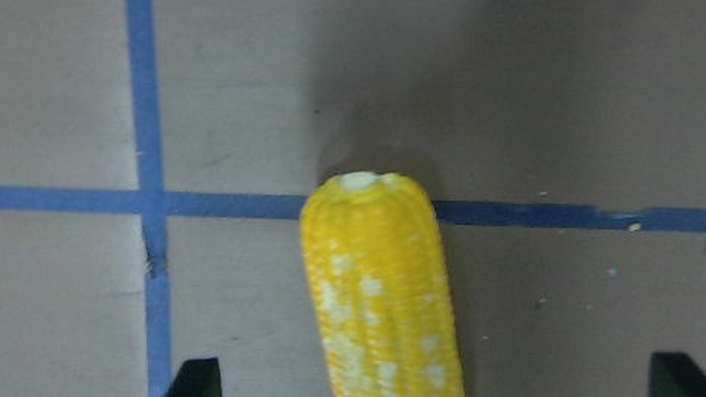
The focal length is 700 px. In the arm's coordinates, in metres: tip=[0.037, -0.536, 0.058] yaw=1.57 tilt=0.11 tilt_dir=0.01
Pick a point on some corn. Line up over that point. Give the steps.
Corn: at (368, 228)
Going straight down, the gripper lands at: (413, 254)
Offset right in the image ≈ -0.014 m
Offset up in the image ≈ 0.009 m
Image right, in the arm's axes = (cos(yaw), sin(yaw)) = (cos(1.57), sin(1.57)) = (0.001, 1.000)
Image up, in the arm's axes = (-sin(yaw), cos(yaw)) = (-1.000, 0.001)
Move = offset right * image right + offset up * image up = -0.014 * (0.001, 1.000) + 0.009 * (-1.000, 0.001) = (-0.009, -0.014) m
New position = tip + move = (0.037, -0.536) + (-0.009, -0.014) = (0.028, -0.550) m
Length of the move = sqrt((-0.009)^2 + (-0.014)^2) = 0.017 m
Lined up before moving (within 0.02 m)? 0.017 < 0.02, so yes
